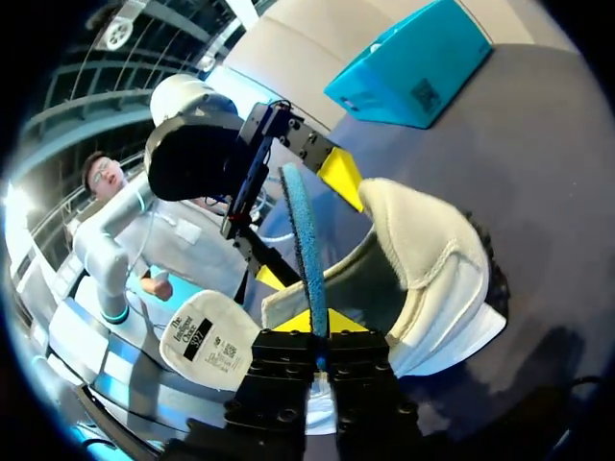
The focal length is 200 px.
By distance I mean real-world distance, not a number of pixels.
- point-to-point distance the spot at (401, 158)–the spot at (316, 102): 68.2 in
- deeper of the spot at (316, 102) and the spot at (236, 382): The spot at (316, 102)
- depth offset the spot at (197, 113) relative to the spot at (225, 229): -2.0 in
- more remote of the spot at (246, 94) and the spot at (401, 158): The spot at (246, 94)
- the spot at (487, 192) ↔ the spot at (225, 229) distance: 10.0 in
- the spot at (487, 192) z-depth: 5.4 in
